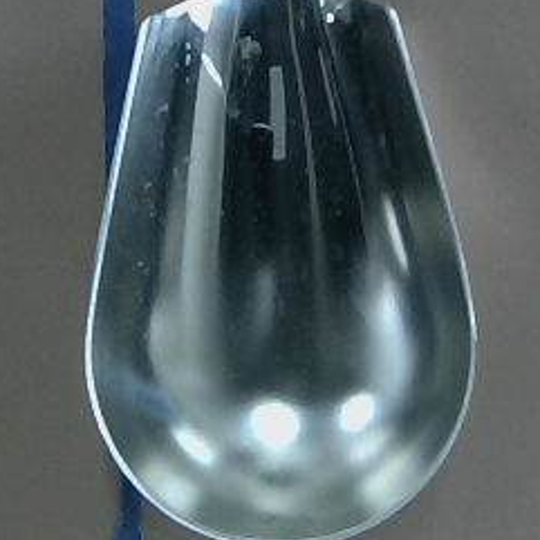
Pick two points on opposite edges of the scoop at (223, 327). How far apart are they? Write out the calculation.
Physical size ≈ 10.7 cm
Edge pixels: (88, 327), (473, 327)
Apparent size = 473 - 88 = 385 px
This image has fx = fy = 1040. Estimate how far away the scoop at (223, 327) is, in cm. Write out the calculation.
Distance from the camera = focal length · physical size / apparent size = 1040 · 10.7 / 385 = 28.9 cm
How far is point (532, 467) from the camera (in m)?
0.292
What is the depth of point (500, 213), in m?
0.295
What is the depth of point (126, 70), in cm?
30.5
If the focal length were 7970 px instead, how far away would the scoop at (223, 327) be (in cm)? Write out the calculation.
Distance from the camera = focal length · physical size / apparent size = 7970 · 10.7 / 385 = 221.5 cm
